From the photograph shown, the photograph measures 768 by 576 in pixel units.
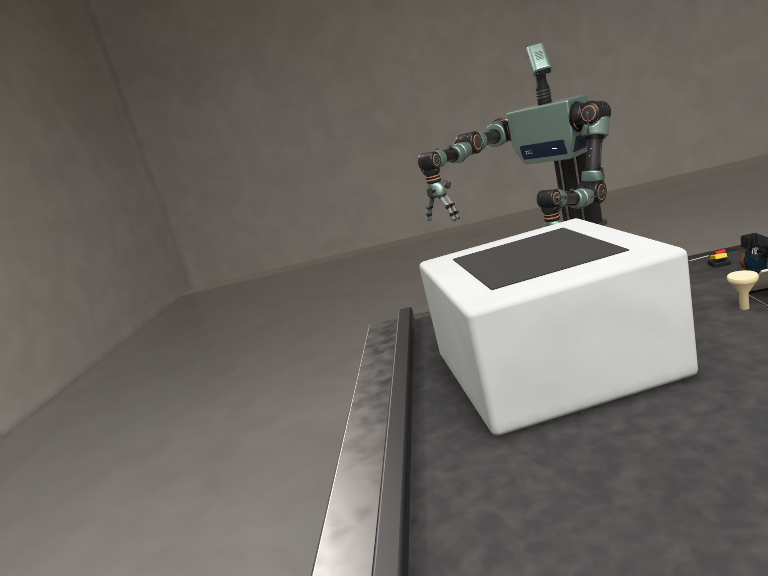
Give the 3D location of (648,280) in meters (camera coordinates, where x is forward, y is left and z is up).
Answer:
(1.292, -0.619, 0.018)

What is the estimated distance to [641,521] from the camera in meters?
1.002

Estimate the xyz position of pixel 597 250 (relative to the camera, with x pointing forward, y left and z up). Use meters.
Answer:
(1.418, -0.548, 0.096)

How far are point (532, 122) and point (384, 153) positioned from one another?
5391 mm

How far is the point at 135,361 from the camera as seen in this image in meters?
5.667

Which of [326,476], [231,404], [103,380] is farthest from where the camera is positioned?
[103,380]

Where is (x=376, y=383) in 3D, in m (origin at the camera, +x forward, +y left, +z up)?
(1.828, 0.025, -0.316)

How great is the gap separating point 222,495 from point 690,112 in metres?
7.376

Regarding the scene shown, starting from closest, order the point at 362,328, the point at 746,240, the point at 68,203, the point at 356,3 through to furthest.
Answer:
the point at 746,240, the point at 362,328, the point at 68,203, the point at 356,3

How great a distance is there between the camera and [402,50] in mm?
7263

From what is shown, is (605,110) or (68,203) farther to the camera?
(68,203)

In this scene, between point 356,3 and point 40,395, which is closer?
point 40,395

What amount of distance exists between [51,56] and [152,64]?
54.46 inches

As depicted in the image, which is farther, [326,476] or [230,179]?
[230,179]

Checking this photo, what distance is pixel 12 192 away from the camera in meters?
5.323

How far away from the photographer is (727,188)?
20.610 ft

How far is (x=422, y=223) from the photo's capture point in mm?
7952

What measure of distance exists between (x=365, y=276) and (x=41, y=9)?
4837 mm

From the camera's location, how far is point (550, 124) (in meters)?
2.392

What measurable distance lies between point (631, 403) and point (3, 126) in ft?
20.360

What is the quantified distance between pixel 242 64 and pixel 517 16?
3.660 m

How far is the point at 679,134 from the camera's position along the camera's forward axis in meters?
7.377

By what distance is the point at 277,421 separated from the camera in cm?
365.7
